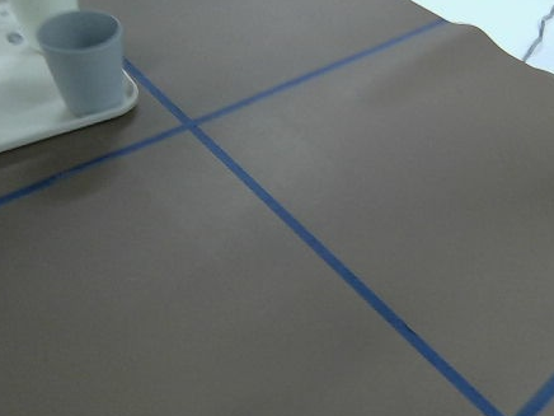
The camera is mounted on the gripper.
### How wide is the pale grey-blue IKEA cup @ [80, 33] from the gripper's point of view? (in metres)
I'd put it at 0.066 m.

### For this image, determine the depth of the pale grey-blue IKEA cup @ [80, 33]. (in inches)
Its depth is about 22.8 in.

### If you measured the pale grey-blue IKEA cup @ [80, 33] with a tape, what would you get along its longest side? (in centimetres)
Estimated 9.8 cm.

